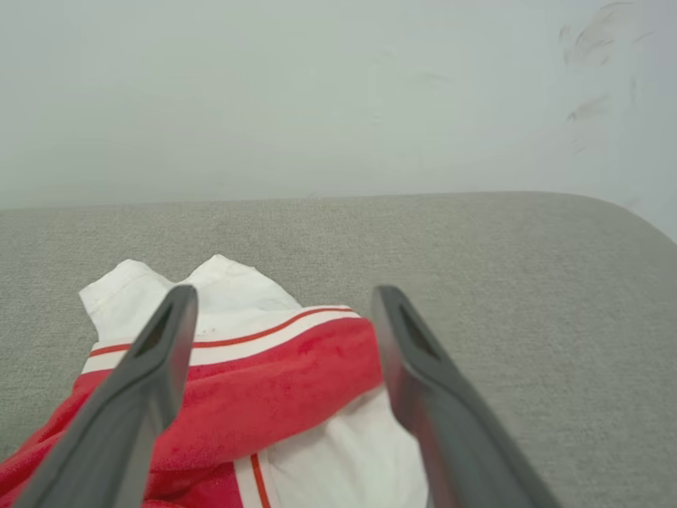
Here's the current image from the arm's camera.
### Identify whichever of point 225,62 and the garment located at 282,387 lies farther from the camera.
Point 225,62

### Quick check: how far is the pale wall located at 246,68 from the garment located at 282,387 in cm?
Approx. 44 centimeters

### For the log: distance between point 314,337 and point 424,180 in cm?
Approx. 44 centimeters

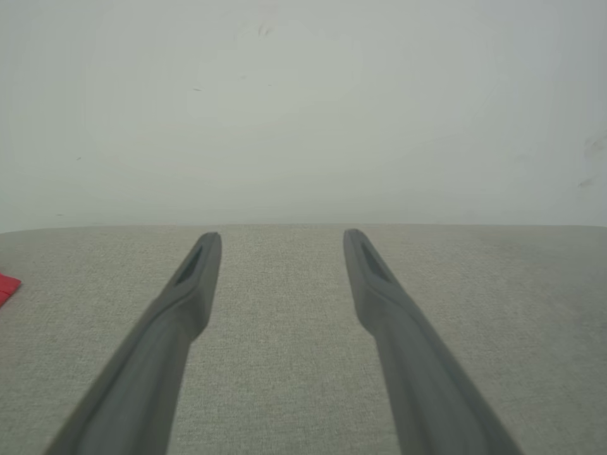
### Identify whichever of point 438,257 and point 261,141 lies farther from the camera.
Point 261,141

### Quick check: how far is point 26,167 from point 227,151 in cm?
Approx. 35 centimeters

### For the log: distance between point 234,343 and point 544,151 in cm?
Approx. 73 centimeters

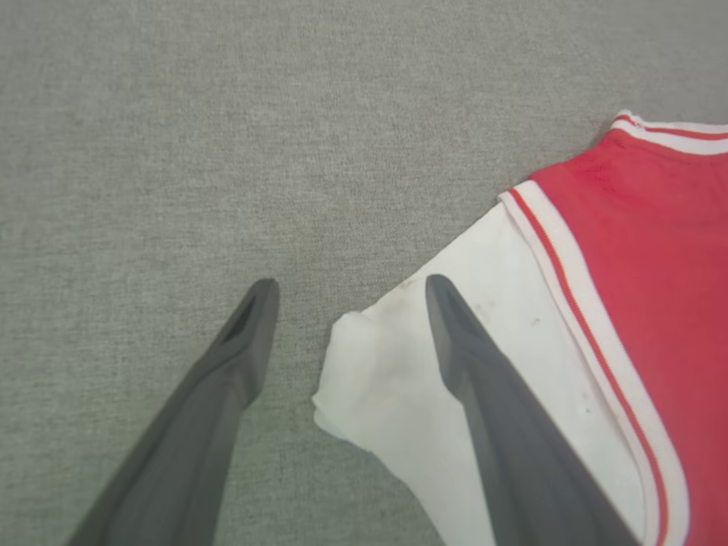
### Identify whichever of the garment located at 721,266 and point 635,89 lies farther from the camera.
Point 635,89

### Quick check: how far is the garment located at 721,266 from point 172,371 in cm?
Approx. 25 centimeters

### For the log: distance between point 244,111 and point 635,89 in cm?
Approx. 22 centimeters

